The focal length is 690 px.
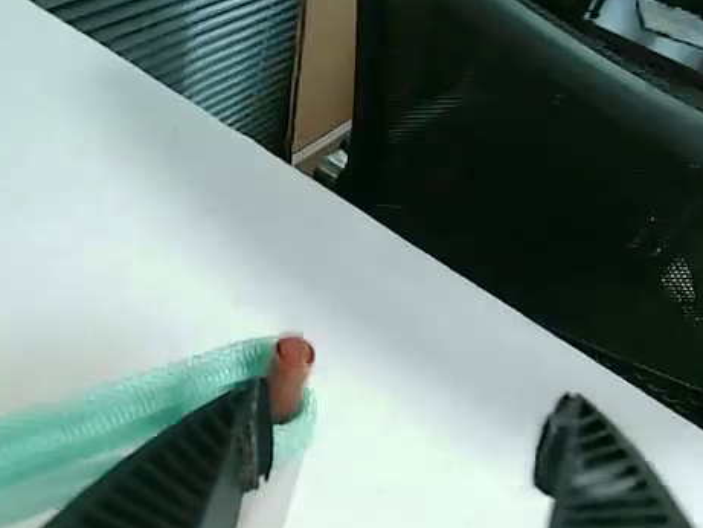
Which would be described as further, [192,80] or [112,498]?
[192,80]

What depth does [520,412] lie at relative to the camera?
41.8cm

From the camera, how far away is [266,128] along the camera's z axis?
1.28 metres

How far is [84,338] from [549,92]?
31.0 cm

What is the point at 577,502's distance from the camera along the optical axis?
0.10 metres

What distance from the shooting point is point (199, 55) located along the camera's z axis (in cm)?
103.6

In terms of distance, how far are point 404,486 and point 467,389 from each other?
7.9cm

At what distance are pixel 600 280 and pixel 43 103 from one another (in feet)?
1.39

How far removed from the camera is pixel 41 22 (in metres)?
0.56

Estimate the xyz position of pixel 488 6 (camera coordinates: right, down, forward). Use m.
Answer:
(0.070, -0.131, 0.361)

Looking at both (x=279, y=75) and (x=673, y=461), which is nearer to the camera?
(x=673, y=461)

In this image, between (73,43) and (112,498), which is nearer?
(112,498)

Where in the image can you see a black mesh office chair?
(532,183)

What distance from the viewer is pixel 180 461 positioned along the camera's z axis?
10.4 cm

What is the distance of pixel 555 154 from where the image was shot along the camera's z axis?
46.4 cm

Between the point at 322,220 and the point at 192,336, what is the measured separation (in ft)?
0.44

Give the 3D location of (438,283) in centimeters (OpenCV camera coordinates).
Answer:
(5.9, 1.3, 47.1)

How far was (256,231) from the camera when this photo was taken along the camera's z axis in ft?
1.50
